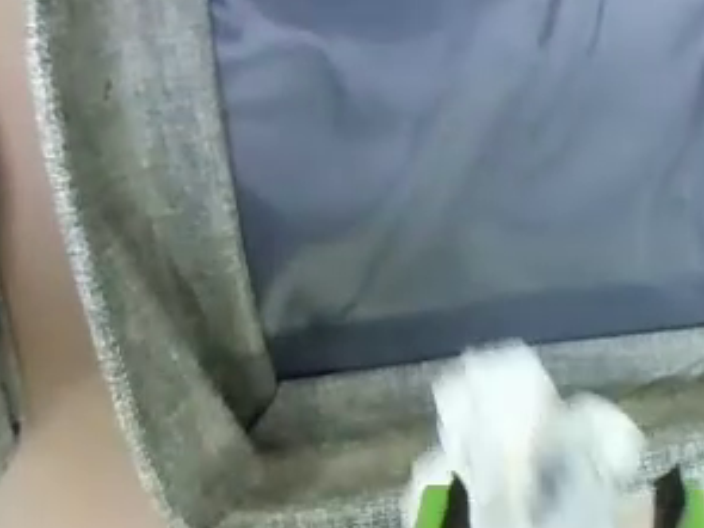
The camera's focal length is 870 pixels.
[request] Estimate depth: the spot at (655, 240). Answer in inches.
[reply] I'd estimate 12.5 in.
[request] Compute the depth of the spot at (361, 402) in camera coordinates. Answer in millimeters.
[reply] Roughly 338 mm.
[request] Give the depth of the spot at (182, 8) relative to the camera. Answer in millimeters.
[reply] Roughly 284 mm from the viewpoint.
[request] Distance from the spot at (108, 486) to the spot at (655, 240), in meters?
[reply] Around 0.255 m.
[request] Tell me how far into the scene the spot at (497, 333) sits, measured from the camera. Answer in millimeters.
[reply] Roughly 332 mm from the viewpoint.
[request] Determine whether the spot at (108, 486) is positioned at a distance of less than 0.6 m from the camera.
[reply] yes
